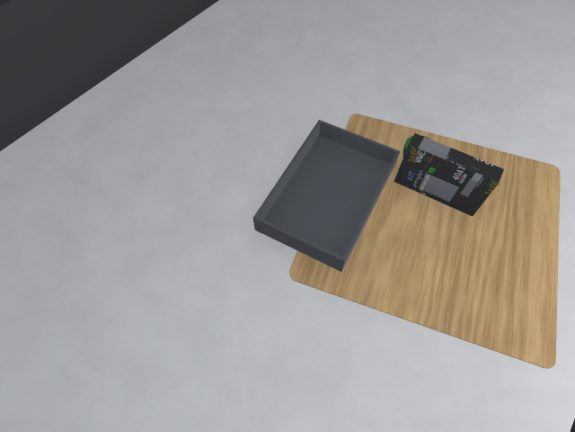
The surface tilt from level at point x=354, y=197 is 0 degrees.
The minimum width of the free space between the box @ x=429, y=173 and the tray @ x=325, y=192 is 0.4 inches.
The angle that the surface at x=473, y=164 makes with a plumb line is 90 degrees.
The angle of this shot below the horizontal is 59 degrees.
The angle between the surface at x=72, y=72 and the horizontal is 90 degrees.
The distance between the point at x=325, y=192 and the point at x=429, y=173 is 6.0 inches.
